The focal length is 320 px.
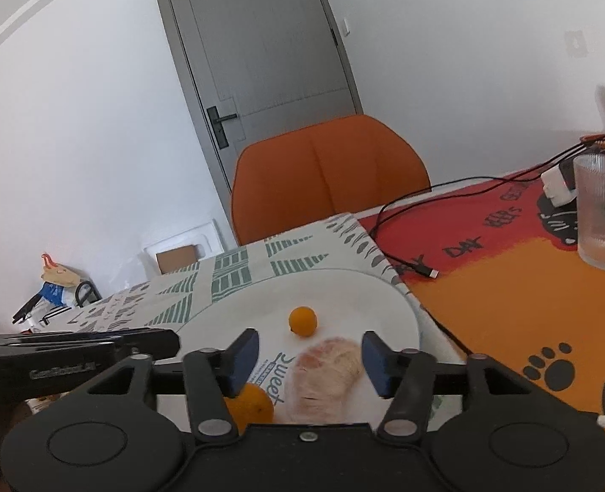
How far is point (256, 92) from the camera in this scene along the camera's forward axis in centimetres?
151.3

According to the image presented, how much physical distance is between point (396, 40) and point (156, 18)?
4.217 feet

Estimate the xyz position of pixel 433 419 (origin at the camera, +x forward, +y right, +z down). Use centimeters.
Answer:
(15.1, 7.5, 9.9)

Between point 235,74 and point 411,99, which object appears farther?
point 235,74

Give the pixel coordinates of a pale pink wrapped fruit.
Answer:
(327, 375)

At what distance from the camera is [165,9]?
124.7 cm

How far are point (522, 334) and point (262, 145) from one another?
2.324 feet

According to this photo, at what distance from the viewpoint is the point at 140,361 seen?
81 millimetres

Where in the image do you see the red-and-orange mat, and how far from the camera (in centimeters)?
(512, 278), 25.2 centimeters

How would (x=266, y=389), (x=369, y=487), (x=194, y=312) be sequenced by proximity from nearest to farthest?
(x=369, y=487), (x=266, y=389), (x=194, y=312)

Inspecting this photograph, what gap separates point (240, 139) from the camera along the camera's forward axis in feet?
5.193

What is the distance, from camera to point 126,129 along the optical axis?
4.795 feet

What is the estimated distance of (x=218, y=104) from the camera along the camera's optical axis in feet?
4.934

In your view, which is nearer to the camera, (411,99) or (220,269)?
(220,269)

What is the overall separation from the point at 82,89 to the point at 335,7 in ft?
4.836

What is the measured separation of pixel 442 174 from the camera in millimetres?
1071

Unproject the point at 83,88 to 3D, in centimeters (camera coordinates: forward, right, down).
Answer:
(132.1, -125.7, -92.2)

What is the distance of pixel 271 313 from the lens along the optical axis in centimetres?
28.3

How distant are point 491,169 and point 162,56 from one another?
1632 mm
